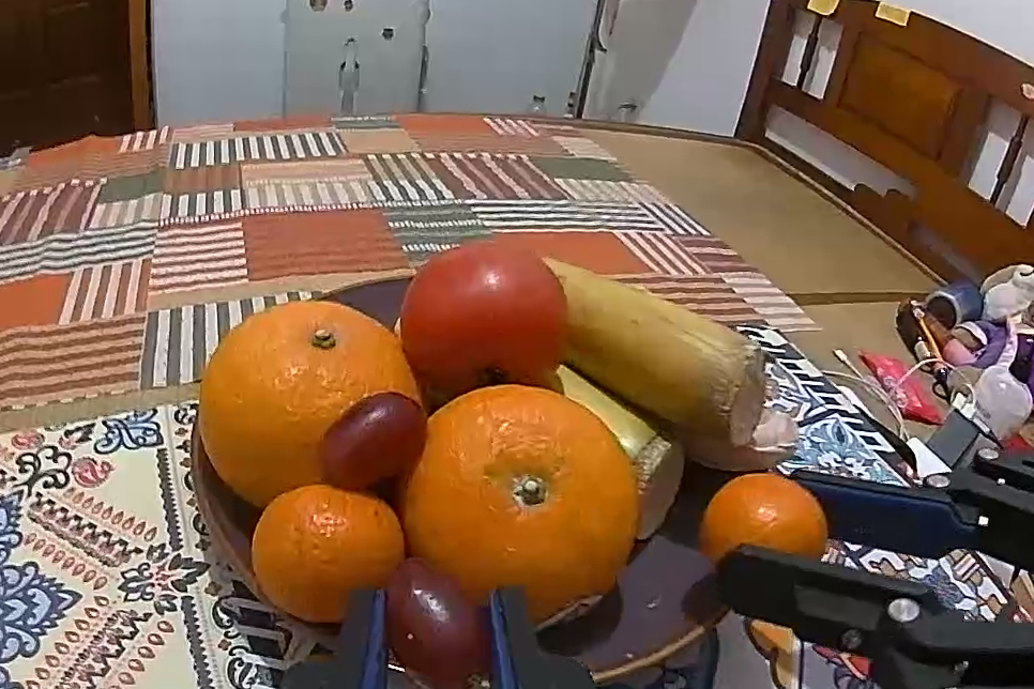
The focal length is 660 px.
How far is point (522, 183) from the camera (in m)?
0.96
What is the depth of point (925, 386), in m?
0.70
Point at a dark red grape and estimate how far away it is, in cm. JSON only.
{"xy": [436, 633], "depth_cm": 11.4}
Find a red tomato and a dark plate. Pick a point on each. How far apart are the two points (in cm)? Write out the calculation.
Red tomato: pixel (484, 318), depth ≈ 17.6 cm
Dark plate: pixel (655, 607), depth ≈ 17.7 cm
Gap across the image ≈ 9.5 cm
Depth gap = 17.7 - 17.6 = 0.1 cm
Total distance = sqrt(gap across the image^2 + depth gap^2) = sqrt(9.5^2 + 0.1^2) = 9.5 cm
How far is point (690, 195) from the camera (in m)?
1.05
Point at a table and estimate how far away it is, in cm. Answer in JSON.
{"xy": [13, 350], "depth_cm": 55.1}
